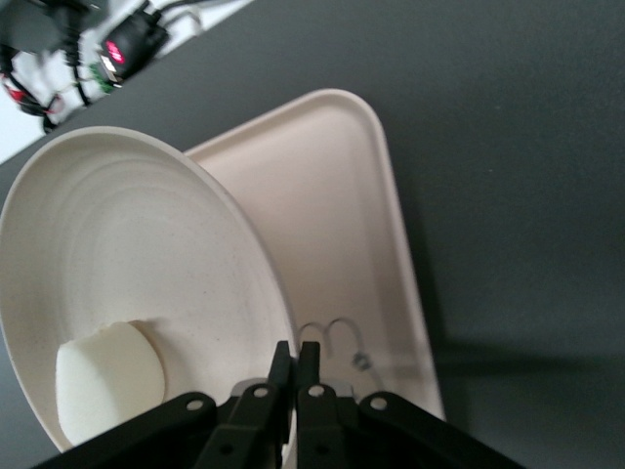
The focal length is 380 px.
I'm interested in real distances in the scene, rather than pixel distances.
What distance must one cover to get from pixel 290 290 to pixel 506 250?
11.8 centimetres

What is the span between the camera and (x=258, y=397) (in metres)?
0.12

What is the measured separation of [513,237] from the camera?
0.17m

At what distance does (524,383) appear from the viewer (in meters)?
0.17

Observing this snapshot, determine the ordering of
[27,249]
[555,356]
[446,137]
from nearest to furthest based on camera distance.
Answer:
[555,356] → [446,137] → [27,249]

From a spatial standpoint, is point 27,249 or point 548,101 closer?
point 548,101

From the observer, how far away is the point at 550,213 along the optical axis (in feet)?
0.54

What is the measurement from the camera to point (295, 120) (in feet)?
0.74

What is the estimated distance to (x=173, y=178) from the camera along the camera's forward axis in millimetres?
183

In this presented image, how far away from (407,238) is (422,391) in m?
0.08

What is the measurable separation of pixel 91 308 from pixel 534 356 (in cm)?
24.2

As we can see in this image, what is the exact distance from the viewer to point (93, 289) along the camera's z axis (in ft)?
0.74

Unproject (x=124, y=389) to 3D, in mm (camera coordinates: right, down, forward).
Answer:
(-101, 81, 199)

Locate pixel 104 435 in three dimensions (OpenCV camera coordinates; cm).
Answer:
(-5.6, 5.3, 10.0)

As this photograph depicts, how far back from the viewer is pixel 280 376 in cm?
13.3

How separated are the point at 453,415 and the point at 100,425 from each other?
18.1cm

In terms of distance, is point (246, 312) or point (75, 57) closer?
point (246, 312)

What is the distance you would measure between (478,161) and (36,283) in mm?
254

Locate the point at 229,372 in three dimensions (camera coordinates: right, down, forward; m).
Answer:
(-0.046, 0.073, 0.201)

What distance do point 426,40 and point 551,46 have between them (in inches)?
2.23

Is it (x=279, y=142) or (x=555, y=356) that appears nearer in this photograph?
(x=555, y=356)

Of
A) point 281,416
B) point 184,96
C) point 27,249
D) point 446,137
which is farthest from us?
point 184,96

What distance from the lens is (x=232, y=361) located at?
0.20 metres
